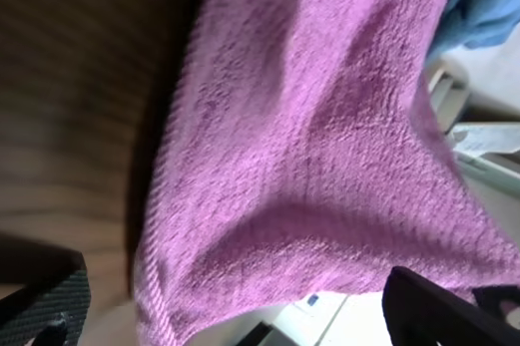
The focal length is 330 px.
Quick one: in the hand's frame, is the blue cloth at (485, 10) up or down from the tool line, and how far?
7.2 cm up
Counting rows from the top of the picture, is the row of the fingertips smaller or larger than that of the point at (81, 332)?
smaller
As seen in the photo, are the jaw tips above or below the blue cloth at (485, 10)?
below
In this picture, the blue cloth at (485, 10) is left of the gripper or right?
right
